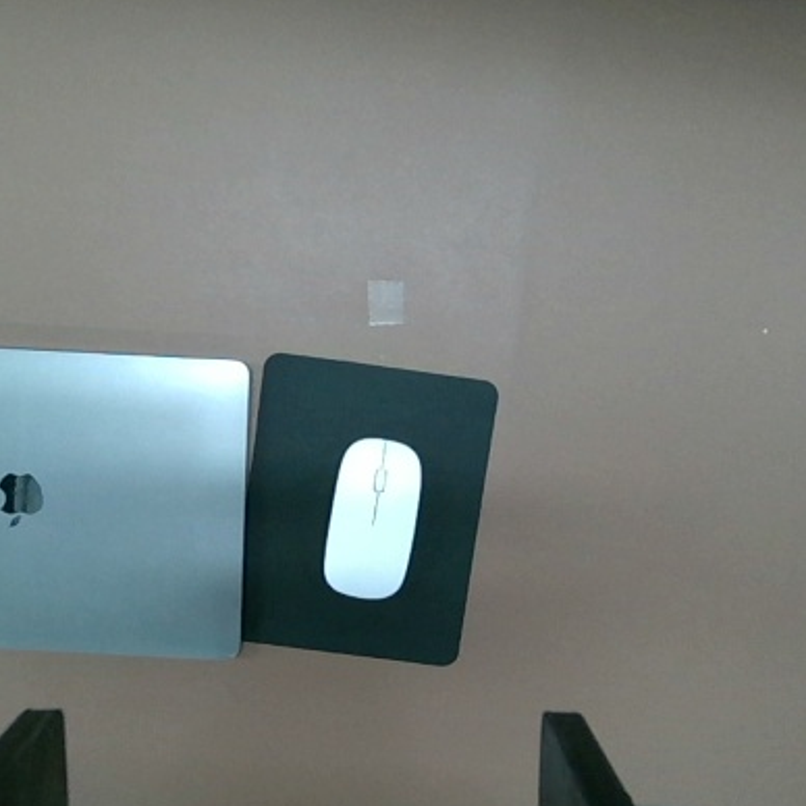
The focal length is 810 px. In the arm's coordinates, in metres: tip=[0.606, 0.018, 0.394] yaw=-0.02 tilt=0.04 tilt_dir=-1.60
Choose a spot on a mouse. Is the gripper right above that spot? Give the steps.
Mouse: pixel (370, 520)
Going straight down, the gripper lands at: (341, 442)
Gap right in the picture ≈ 0.020 m
Gap up in the picture ≈ -0.056 m
Picture right, in the arm's axes = (cos(yaw), sin(yaw)) = (cos(-0.02), sin(-0.02)) = (1.000, -0.020)
Picture up, in the arm's axes = (-sin(yaw), cos(yaw)) = (0.020, 1.000)
Move = gap right × picture right + gap up × picture up = 0.020 × (1.000, -0.020) + (-0.056) × (0.020, 1.000) = (0.019, -0.056) m
New position = tip + move = (0.606, 0.018) + (0.019, -0.056) = (0.625, -0.038) m
Distance to move = √(0.019² + (-0.056)²) = 0.059 m
Lined up (within 0.02 m)? 0.059 ≥ 0.02, so no
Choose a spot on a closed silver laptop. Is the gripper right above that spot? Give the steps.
Closed silver laptop: pixel (21, 499)
Going straight down, the gripper lands at: (341, 442)
Gap right in the picture ≈ -0.220 m
Gap up in the picture ≈ -0.033 m
Picture right, in the arm's axes = (cos(yaw), sin(yaw)) = (cos(-0.02), sin(-0.02)) = (1.000, -0.020)
Picture up, in the arm's axes = (-sin(yaw), cos(yaw)) = (0.020, 1.000)
Move = gap right × picture right + gap up × picture up = -0.220 × (1.000, -0.020) + (-0.033) × (0.020, 1.000) = (-0.221, -0.029) m
New position = tip + move = (0.606, 0.018) + (-0.221, -0.029) = (0.385, -0.011) m
Distance to move = √((-0.221)² + (-0.029)²) = 0.223 m
Lined up (within 0.02 m)? 0.223 ≥ 0.02, so no
